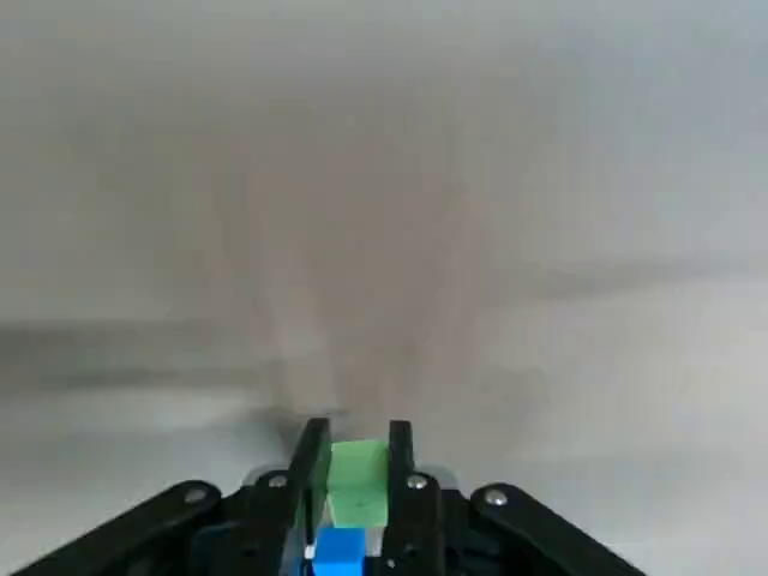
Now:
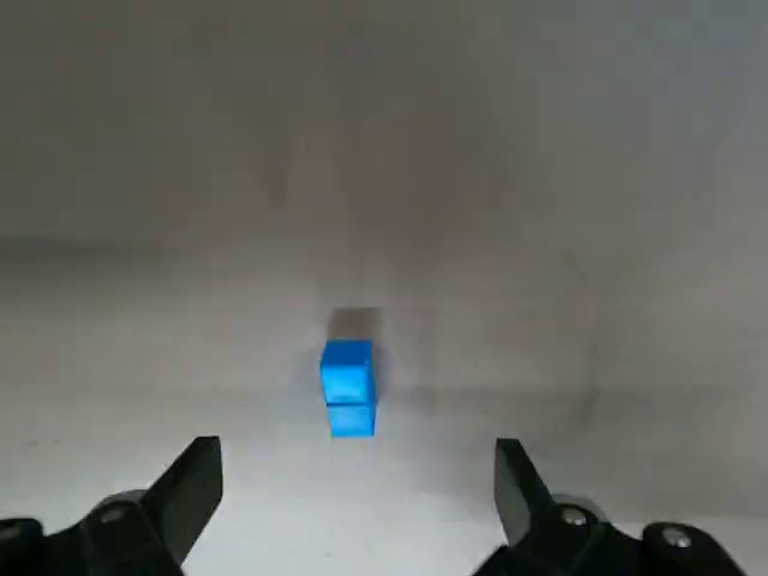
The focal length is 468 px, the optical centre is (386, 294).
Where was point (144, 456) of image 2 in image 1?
out of view
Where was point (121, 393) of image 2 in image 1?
out of view
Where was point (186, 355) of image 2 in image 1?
hidden
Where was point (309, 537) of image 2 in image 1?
out of view
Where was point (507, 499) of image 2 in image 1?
on the gripper
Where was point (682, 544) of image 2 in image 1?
on the gripper
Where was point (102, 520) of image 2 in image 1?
on the gripper
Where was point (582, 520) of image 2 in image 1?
on the gripper
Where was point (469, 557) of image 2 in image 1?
out of view
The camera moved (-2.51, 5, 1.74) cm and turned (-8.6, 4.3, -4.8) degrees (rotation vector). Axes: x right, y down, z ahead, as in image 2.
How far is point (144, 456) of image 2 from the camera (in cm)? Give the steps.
Same point in image 1: out of view, so can't triangulate
Depth ≈ 24.0 cm
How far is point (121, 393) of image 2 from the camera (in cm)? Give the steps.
Same point in image 1: out of view, so can't triangulate
Depth ≈ 22.1 cm
